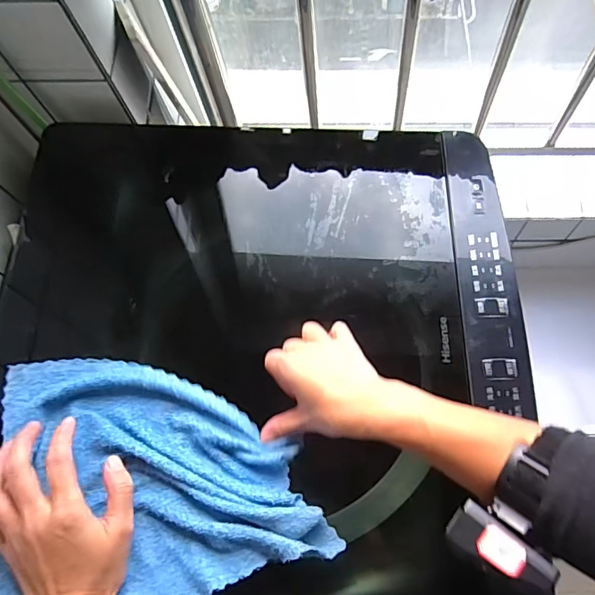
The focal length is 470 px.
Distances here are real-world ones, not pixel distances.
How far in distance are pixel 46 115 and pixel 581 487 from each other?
683mm

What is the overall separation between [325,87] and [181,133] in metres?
0.27

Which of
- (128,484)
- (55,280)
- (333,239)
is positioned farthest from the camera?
(55,280)

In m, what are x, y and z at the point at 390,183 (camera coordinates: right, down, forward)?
(0.112, -0.132, 0.546)

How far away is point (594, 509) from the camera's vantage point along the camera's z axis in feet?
0.88

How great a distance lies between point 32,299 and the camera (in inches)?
27.28

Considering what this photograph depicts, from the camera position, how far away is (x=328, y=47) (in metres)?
0.71

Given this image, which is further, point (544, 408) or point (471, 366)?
point (544, 408)

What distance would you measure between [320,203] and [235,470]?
295mm

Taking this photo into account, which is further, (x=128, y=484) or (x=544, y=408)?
(x=544, y=408)

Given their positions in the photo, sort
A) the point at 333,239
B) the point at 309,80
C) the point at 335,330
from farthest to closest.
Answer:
the point at 309,80 → the point at 333,239 → the point at 335,330

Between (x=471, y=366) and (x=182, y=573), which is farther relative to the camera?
(x=471, y=366)

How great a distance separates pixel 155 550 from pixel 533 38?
886 millimetres

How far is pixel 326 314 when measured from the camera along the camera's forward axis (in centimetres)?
49.2

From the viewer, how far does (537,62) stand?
2.496 feet

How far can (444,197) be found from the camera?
53.5 cm

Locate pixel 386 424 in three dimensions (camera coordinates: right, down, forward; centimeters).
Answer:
(7.0, 9.7, 35.4)

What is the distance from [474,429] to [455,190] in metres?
0.31

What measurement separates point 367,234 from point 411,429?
24.9 cm

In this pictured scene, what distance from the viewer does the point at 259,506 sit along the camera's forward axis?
0.42 m

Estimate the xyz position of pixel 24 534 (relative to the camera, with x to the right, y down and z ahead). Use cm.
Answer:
(-20.3, 18.0, 38.4)

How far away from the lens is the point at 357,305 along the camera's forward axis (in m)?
0.50

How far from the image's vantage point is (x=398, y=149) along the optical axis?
0.77 metres
